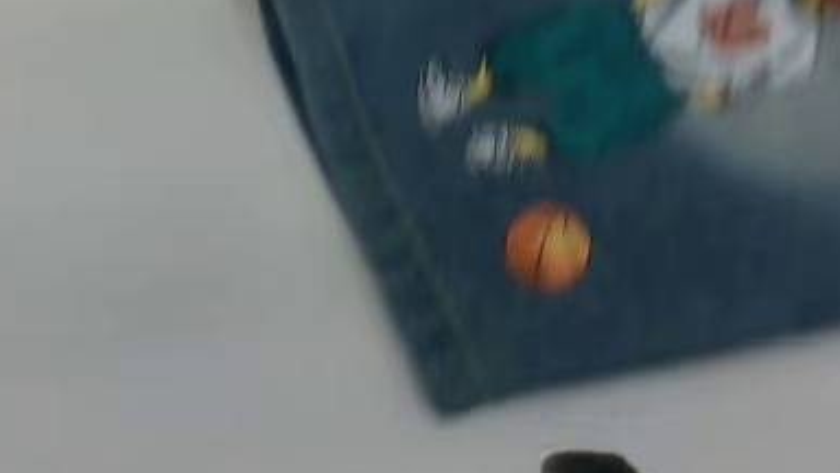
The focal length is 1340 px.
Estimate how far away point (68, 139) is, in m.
0.47
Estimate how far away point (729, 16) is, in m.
0.48
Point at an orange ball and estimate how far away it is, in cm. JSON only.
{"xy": [550, 237], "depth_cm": 45.1}
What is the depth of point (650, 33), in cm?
47.7
